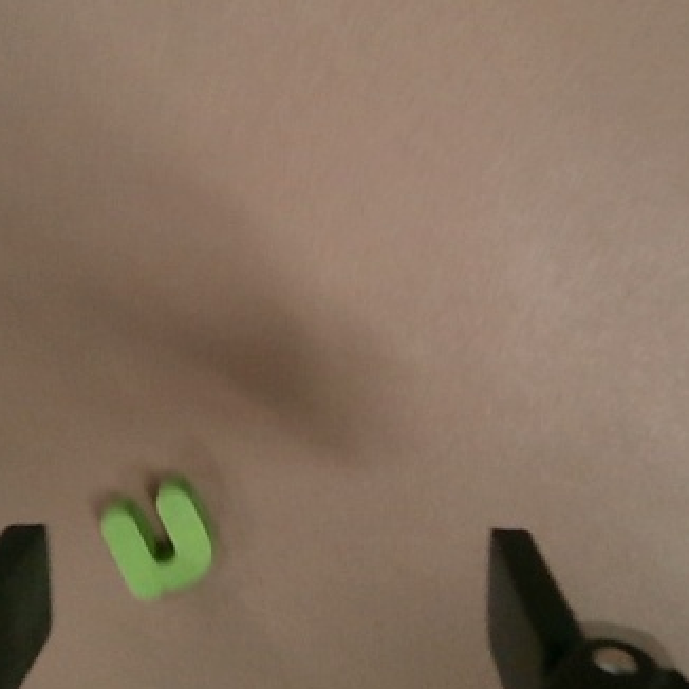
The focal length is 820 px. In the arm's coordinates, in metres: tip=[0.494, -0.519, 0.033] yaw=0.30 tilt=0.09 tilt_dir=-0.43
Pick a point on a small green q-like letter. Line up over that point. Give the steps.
Small green q-like letter: pixel (155, 567)
Where the gripper would land: (267, 501)
Offset right in the image ≈ -0.027 m
Offset up in the image ≈ -0.012 m
Image right, in the arm's axes = (cos(yaw), sin(yaw)) = (cos(0.30), sin(0.30)) = (0.955, 0.296)
Image up, in the arm's axes = (-sin(yaw), cos(yaw)) = (-0.296, 0.955)
Move = offset right * image right + offset up * image up = -0.027 * (0.955, 0.296) + (-0.012) * (-0.296, 0.955) = (-0.022, -0.019) m
Goal = tip + move = (0.494, -0.519) + (-0.022, -0.019) = (0.472, -0.538) m
Distance to move = sqrt((-0.022)^2 + (-0.019)^2) = 0.029 m
Already lined up (within 0.02 m)? 0.029 >= 0.02, so no
